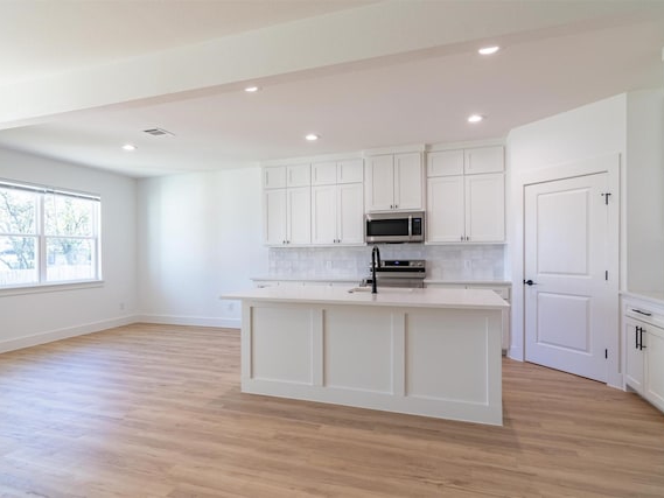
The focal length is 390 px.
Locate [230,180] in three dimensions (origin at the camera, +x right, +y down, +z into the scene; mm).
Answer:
(-1638, -1107, 6186)

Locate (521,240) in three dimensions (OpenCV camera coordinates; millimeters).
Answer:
(2053, -90, 4343)

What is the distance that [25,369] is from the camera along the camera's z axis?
393 cm

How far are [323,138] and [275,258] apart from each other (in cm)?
213

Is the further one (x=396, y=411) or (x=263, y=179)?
(x=263, y=179)

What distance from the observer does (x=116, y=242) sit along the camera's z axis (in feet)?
20.8

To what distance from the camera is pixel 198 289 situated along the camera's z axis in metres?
6.33

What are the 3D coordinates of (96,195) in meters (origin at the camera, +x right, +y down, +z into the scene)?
(-3.70, -0.84, 5.95)

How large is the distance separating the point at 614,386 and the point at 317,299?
275 cm

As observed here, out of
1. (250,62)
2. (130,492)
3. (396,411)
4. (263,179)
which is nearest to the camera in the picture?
(130,492)

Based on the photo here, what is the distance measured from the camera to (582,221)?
3.80 metres

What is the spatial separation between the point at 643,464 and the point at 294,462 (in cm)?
195

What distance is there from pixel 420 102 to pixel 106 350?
4.57m

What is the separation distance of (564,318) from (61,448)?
4.31 metres

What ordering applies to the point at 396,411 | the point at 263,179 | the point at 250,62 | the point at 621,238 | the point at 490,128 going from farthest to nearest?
the point at 263,179 → the point at 490,128 → the point at 621,238 → the point at 396,411 → the point at 250,62

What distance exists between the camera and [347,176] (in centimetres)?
528

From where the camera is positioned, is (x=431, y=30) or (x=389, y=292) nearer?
(x=431, y=30)

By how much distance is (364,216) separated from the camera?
5.15 m

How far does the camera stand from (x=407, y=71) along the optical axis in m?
2.84

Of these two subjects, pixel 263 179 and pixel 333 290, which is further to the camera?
pixel 263 179

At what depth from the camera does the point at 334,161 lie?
5338 millimetres

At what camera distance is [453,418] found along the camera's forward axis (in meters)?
2.80

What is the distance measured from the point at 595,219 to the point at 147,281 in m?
6.43
